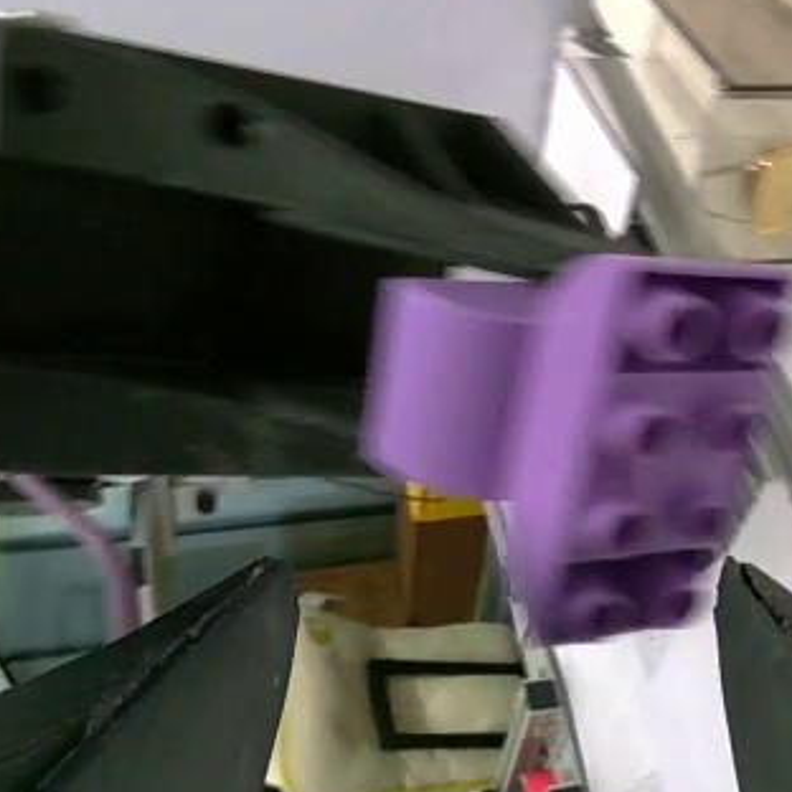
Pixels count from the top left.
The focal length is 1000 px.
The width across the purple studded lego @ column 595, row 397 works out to 6 cm.
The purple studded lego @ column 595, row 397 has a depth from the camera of 14 cm.
